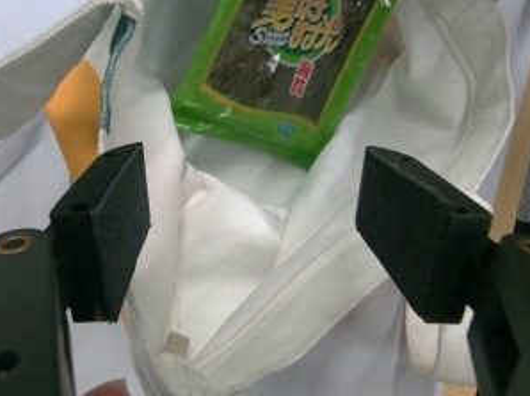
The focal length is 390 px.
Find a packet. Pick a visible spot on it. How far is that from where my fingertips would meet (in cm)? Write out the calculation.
Where the fingertips would meet: pixel (262, 190), depth ≈ 11.2 cm
Packet: pixel (287, 50), depth ≈ 21.6 cm
Forward = object depth − fingertip depth = 21.6 − 11.2 = 10.4 cm
Right of the fingertips ≈ 2.3 cm
Down from the fingertips ≈ -7.6 cm
Straight-line distance = √(forward² + right² + down²) = √(10.4² + 2.3² + (-7.6)²) = 13.1 cm
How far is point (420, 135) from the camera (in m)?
0.25
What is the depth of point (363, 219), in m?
0.11
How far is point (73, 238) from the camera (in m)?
0.07
